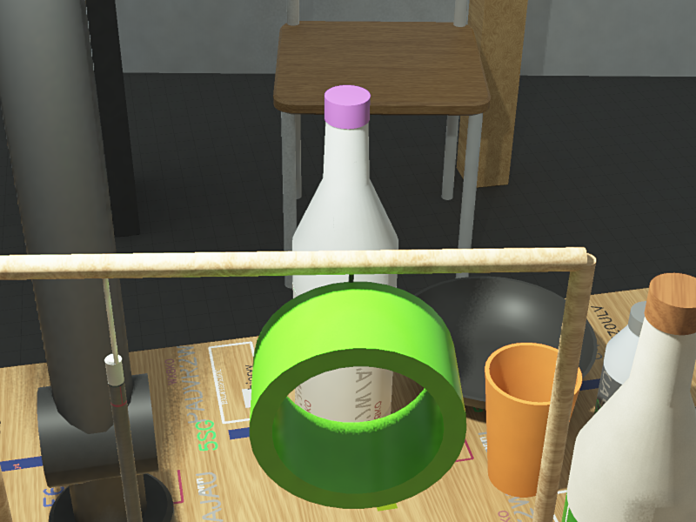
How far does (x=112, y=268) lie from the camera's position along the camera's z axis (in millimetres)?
496

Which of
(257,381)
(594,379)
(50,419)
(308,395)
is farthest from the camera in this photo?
(594,379)

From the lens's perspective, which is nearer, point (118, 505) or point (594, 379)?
point (118, 505)

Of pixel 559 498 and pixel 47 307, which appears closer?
pixel 47 307

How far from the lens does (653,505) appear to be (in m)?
0.601

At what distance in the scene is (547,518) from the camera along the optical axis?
1.964 feet

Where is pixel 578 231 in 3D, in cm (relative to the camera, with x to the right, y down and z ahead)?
(55.3, -7.0, 271.9)

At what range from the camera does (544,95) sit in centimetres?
332.8

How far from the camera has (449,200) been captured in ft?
9.286

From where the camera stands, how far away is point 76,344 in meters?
0.680

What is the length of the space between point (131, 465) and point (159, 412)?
0.365m

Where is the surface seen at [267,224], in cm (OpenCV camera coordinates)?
(-19.4, -8.7, 272.7)

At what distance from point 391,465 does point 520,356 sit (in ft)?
1.114

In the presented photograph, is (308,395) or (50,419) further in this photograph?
(308,395)

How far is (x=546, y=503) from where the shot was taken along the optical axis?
1.942 ft

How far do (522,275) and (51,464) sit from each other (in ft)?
6.358

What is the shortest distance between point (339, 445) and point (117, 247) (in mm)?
2162

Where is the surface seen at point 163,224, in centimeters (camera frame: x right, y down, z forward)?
(-44.5, -8.9, 272.4)

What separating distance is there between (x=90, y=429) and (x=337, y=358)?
0.983 ft

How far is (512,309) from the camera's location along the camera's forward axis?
1022mm

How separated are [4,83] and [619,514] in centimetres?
39.8

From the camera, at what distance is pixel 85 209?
63.2cm

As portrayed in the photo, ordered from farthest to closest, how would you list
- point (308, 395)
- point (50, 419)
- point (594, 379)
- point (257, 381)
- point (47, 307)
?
point (594, 379) → point (308, 395) → point (50, 419) → point (47, 307) → point (257, 381)
